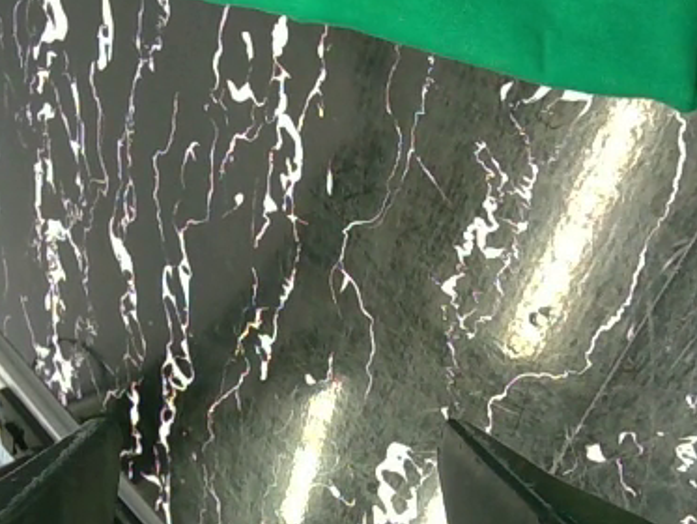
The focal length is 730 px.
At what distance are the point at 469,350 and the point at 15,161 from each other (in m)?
0.367

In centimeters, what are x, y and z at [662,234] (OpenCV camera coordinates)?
(9.0, -0.7, 22.0)

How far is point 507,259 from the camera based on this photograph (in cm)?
25.6

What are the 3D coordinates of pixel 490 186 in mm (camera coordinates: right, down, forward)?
(47, -25, 254)

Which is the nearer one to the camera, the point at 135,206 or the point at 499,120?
the point at 499,120

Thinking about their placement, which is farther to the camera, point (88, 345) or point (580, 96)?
point (88, 345)

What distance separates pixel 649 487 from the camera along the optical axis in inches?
9.43

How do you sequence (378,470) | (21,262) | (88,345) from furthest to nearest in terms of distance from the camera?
(21,262) → (88,345) → (378,470)

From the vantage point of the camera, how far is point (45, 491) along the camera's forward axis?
0.097 metres

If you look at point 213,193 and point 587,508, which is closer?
point 587,508

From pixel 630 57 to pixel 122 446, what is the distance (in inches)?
16.41

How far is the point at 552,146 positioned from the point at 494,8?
46 mm

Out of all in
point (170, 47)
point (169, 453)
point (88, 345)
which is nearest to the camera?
point (170, 47)

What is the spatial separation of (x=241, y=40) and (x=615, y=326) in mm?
191

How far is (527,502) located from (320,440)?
25.9 cm

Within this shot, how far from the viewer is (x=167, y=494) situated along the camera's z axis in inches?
18.46

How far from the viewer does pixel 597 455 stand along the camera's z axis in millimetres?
250

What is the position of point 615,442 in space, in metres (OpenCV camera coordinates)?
(0.088, 0.060, 0.244)

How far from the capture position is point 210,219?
0.363 metres

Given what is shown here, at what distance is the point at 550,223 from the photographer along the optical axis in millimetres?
242

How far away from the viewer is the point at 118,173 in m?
0.409

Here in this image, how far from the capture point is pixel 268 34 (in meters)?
0.307

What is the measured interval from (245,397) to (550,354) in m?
0.181
